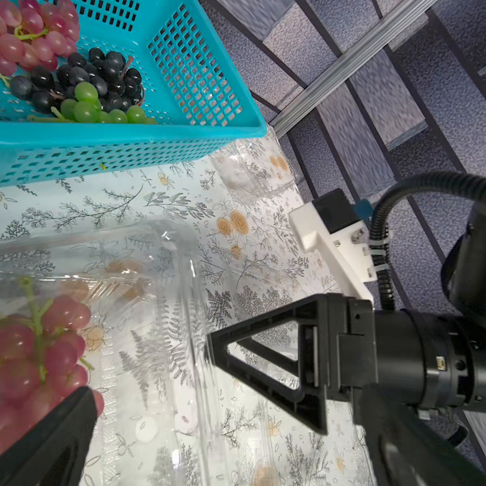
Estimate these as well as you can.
**Does the container at (124, 269) lie left or right of the jaws?**
left

**Does the TCP fall short of the container at (124, 269) after 0.068 meters along its heading?**
yes

